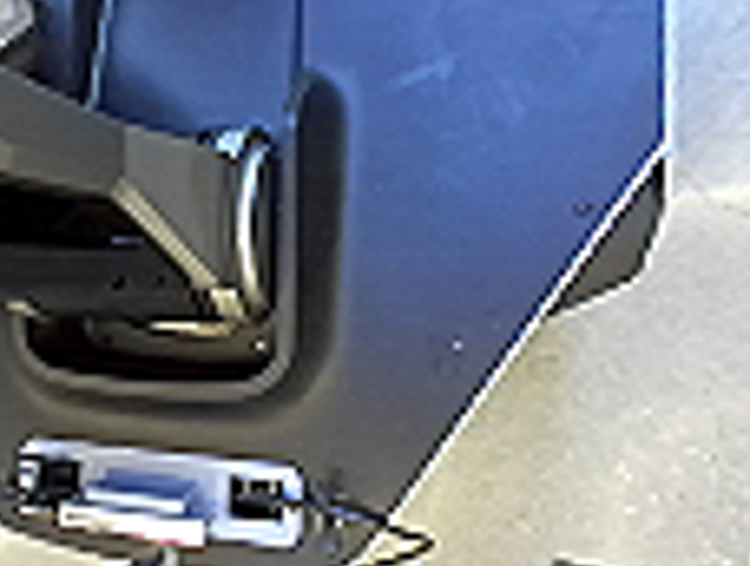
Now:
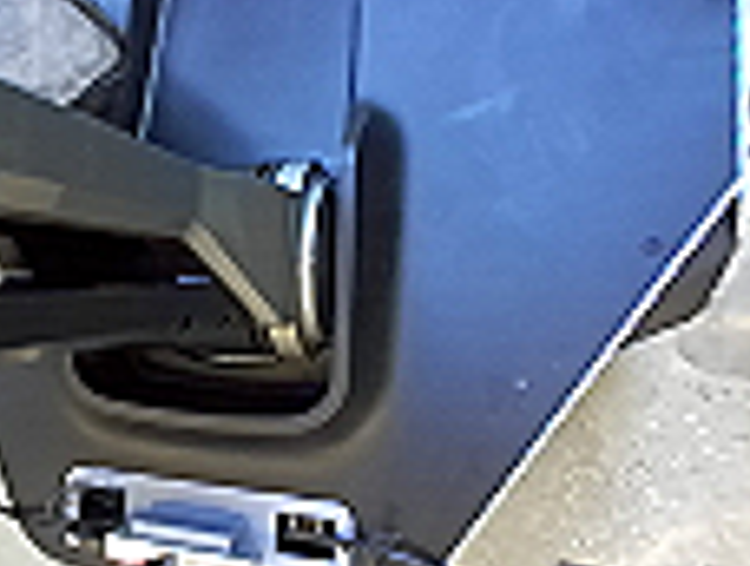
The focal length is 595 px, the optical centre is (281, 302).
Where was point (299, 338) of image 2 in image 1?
[239, 300]
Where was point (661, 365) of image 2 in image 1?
[609, 330]
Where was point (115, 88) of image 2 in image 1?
[60, 58]
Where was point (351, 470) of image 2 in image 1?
[298, 433]
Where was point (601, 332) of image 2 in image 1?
[536, 292]
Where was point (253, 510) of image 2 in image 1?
[206, 475]
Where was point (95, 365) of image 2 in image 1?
[48, 338]
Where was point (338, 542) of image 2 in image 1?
[286, 503]
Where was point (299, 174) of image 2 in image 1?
[239, 140]
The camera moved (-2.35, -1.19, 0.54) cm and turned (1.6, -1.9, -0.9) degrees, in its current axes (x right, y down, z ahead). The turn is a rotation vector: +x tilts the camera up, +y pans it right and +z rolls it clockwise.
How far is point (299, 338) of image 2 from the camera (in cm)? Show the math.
Same point in image 1: (239, 300)
Lens distortion: small
Corrected for the turn = (239, 300) rotated by (-1.6, 1.9, 0.9) degrees = (259, 316)
Disparity in x = 259 - 299 = -40 px
Pixels from centre = 259 - 281 = -22 px
Depth = (focal length × move right - pixels from centre × move ahead) / disparity = (595 × (-2.35) - (-22) × 0.54) / (-40) = (-1398.25 - (-11.88)) / (-40) = -1386.37 / (-40) = 34.7 cm
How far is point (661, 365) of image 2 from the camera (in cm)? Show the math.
Same point in image 1: (609, 330)
Lens distortion: small
Corrected for the turn = (609, 330) rotated by (-1.6, 1.9, 0.9) degrees = (635, 353)
Disparity in x = 635 - 661 = -26 px
Pixels from centre = 635 - 281 = 354 px
Depth = (focal length × move right - pixels from centre × move ahead) / disparity = (595 × (-2.35) - 354 × 0.54) / (-26) = (-1398.25 - 191.16) / (-26) = -1589.41 / (-26) = 61.1 cm
